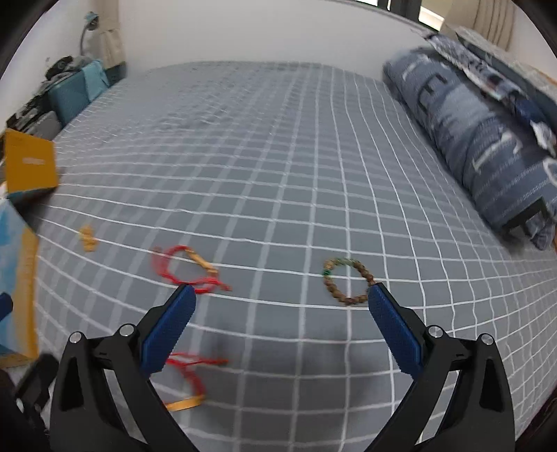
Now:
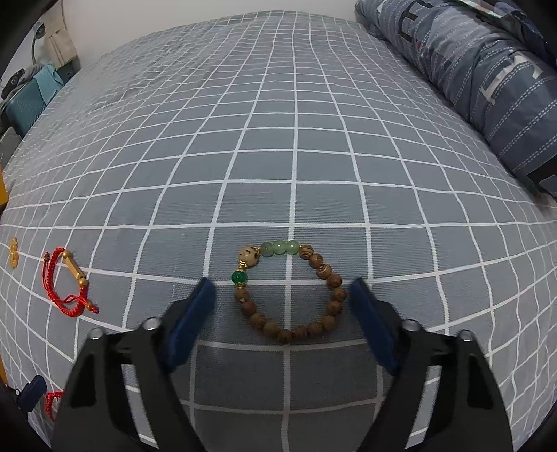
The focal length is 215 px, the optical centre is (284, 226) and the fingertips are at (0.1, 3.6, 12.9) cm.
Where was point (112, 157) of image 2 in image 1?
[210, 185]
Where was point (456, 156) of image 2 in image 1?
[442, 216]
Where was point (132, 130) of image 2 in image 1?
[222, 166]
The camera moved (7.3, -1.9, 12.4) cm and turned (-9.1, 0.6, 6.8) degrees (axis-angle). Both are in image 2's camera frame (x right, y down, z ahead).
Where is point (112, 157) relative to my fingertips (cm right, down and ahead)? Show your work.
Same point in image 1: (210, 185)
Lens distortion: too large to triangulate
Estimated depth ≈ 17.7 cm
Right of the camera ≈ -19.7 cm
Down from the camera ≈ -7.9 cm
Offset = (right, down, depth) − fingertips = (-19.7, -7.9, 17.7) − (0.1, 3.6, 12.9) = (-19.8, -11.5, 4.8) cm
Between the fingers? no
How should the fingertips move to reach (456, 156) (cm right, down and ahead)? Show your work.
Same point in image 1: (442, 216)
Lens distortion: significant, but it mostly cancels in the depth
Without the rotation = (442, 216) rotated by (9.1, -0.6, -6.8) degrees = (438, 162)
Disparity in x = 438 − 456 = -18 px
Pixels from centre = 438 − 284 = 154 px
Depth = (focal length × move right − pixels from centre × move ahead) / disparity = (215 × 7.3 − 154 × 12.4) / (-18) = (1569.5 − 1909.6) / (-18) = -340.1 / (-18) = 18.9 cm
Right of the camera ≈ 20.9 cm
Down from the camera ≈ -8.5 cm
Offset = (right, down, depth) − fingertips = (20.9, -8.5, 18.9) − (0.1, 3.6, 12.9) = (20.8, -12.1, 6.0) cm
Between the fingers? no
